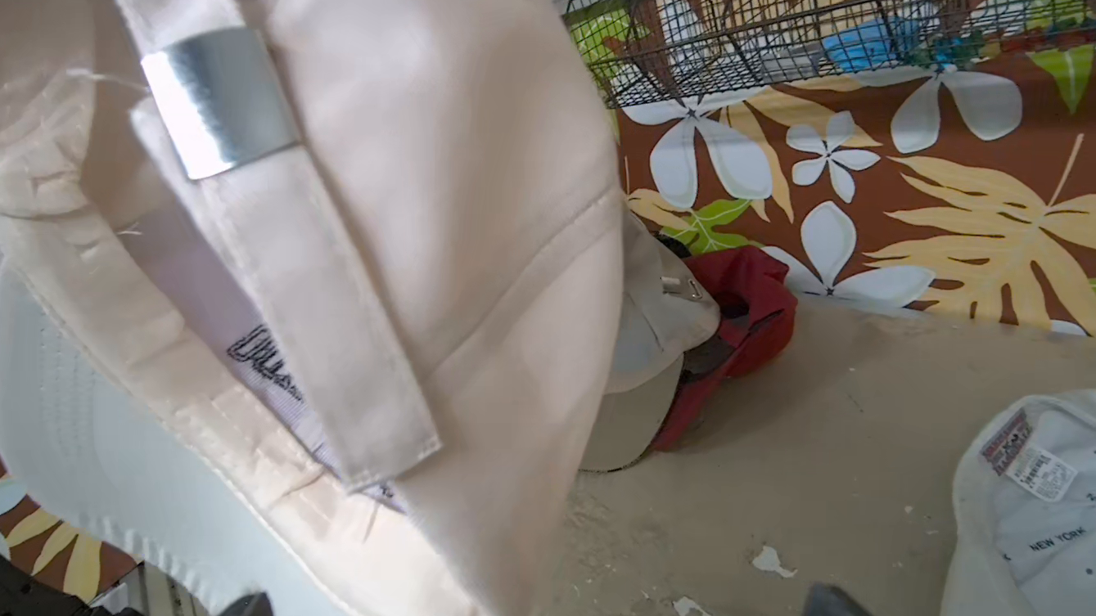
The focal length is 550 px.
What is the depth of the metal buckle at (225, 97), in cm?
10.0
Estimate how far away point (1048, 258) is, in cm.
51.1
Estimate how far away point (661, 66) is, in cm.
68.6
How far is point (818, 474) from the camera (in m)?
0.471
